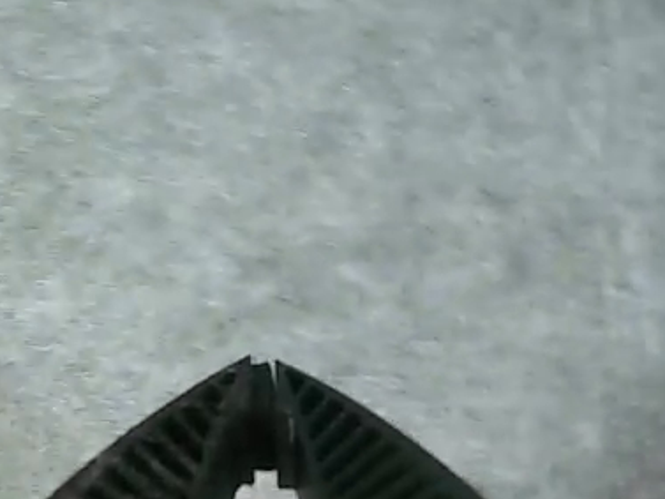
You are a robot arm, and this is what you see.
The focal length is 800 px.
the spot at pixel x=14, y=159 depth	25.3cm
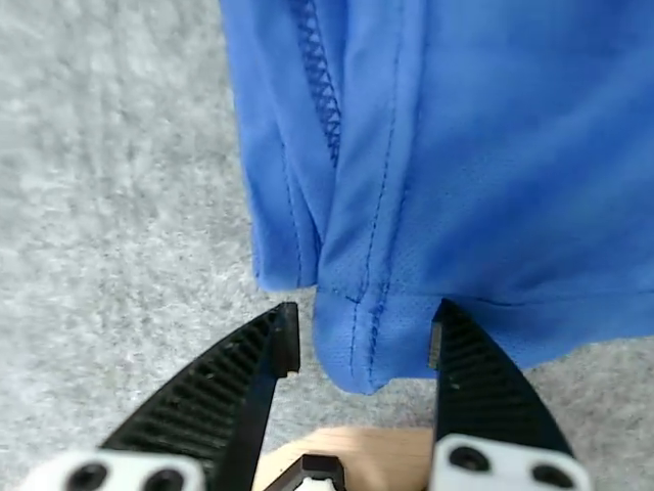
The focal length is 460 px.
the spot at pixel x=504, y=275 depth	12.9cm
